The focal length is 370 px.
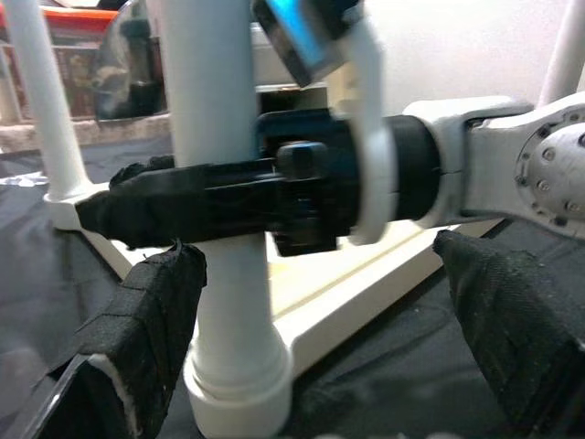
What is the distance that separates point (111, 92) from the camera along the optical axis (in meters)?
0.894

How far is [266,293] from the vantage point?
166 mm

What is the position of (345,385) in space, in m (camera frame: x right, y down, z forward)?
(0.028, 0.094, 0.209)

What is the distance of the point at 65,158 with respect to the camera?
0.377m

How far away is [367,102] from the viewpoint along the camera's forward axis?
0.135m

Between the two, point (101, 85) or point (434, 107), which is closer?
point (434, 107)

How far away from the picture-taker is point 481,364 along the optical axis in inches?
3.22

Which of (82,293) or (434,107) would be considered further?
(82,293)

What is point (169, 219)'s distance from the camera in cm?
12.7

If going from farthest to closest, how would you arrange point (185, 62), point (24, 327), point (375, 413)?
point (24, 327) > point (375, 413) > point (185, 62)

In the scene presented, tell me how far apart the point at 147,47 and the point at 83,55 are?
5.73 inches

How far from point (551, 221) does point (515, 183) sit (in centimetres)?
1.9

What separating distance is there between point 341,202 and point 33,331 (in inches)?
9.27

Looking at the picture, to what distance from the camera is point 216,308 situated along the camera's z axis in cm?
15.8

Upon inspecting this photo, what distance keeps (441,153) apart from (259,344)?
11.6cm

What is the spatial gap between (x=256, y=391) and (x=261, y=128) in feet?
0.387

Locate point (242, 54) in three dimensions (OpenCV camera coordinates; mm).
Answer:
(-18, -57, 129)

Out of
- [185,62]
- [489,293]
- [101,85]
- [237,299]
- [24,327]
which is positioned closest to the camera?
[489,293]

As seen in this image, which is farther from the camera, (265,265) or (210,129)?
(265,265)

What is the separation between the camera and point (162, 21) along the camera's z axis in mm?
124

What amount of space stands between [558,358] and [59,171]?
42.9cm

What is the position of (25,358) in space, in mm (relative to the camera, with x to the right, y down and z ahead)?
(-167, 86, 228)

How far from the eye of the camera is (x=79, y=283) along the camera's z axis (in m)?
0.297
